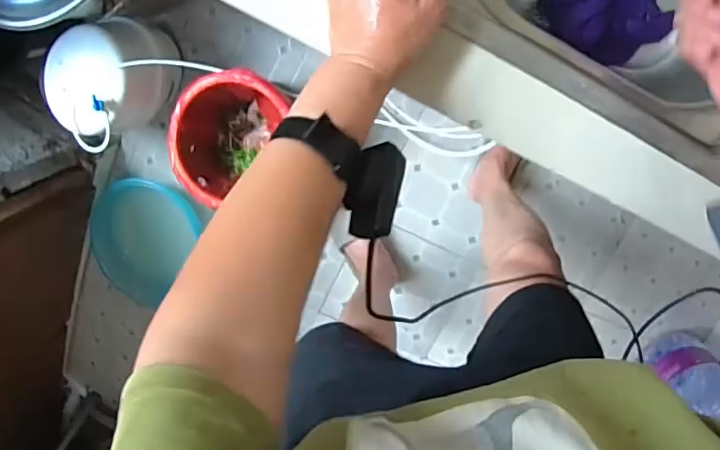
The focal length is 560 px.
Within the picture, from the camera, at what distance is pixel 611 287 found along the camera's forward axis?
134.9 cm

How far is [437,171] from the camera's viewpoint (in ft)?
4.241

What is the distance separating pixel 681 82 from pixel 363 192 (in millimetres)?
413

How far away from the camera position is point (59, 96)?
3.259ft

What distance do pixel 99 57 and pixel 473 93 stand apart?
0.779 m

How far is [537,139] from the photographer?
1.577 feet

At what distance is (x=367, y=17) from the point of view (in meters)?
0.399

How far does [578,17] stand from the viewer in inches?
21.27

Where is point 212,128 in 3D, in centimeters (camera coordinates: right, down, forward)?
(-31.4, -19.2, 114.7)

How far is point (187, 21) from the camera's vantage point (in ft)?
4.079

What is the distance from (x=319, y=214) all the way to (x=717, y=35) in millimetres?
308

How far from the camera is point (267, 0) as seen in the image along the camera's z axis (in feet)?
1.447

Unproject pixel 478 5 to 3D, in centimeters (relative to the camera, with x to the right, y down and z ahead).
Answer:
(9.7, -18.6, 44.6)

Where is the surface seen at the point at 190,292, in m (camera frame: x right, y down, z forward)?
(-0.099, 0.040, 0.316)

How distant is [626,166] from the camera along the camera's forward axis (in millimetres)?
486
